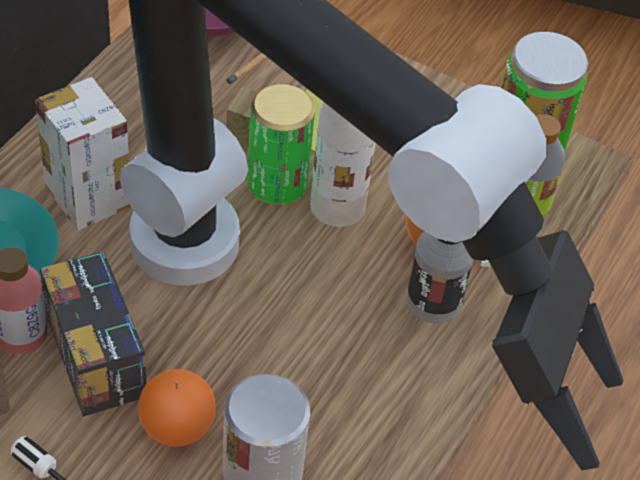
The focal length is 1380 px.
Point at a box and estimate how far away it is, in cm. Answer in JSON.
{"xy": [83, 151], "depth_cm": 135.3}
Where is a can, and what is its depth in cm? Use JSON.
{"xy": [280, 144], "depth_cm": 140.0}
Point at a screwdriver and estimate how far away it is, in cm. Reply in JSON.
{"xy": [34, 458], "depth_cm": 123.5}
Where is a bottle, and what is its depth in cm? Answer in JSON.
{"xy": [438, 279], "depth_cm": 133.7}
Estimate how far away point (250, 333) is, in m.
1.367
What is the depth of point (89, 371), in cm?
124.0
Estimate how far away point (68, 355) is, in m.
1.269
